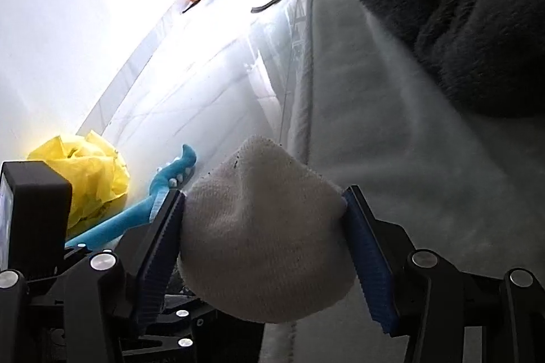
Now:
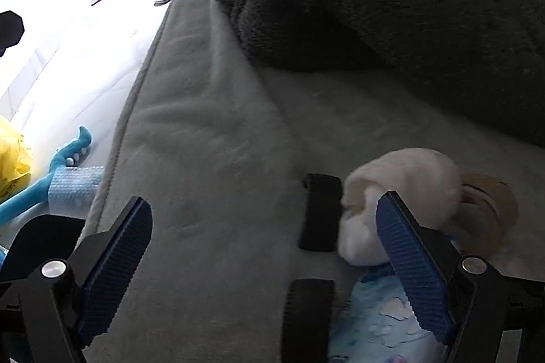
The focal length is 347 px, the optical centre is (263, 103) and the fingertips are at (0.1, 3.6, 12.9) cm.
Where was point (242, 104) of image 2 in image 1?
[464, 170]
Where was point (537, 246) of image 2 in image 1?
out of view
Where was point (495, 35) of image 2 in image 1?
out of view
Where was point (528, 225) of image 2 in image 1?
out of view
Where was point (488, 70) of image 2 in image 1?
out of view
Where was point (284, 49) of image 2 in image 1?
[502, 95]
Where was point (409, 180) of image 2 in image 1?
out of view
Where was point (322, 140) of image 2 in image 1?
out of view
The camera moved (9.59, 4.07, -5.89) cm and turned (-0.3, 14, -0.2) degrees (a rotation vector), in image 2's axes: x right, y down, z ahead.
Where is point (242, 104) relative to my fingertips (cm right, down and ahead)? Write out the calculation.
In image 1: (464, 170)
Lens distortion: too large to triangulate
Depth by eye ≈ 27.6 cm
Right of the camera = (x - centre x) * depth / focal length = (242 - 263) * 27.6 / 347 = -1.7 cm
Down from the camera = (y - centre y) * depth / focal length = (104 - 103) * 27.6 / 347 = 0.1 cm
From the fingertips = (right, down, depth) - fingertips = (-1.7, 0.1, 27.6) - (0.1, 3.6, 12.9) = (-1.8, -3.5, 14.7) cm
Would closing now pinch that exact spot? no
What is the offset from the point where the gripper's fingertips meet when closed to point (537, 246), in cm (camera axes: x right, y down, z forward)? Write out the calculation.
In image 1: out of view, so can't triangulate
Depth by eye ≈ 15.2 cm
Right of the camera ≈ 17.2 cm
Down from the camera ≈ 9.0 cm
From the fingertips = (right, down, depth) - fingertips = (17.2, 9.0, 15.2) - (0.1, 3.6, 12.9) = (17.1, 5.4, 2.3) cm
Would closing now pinch that exact spot? no
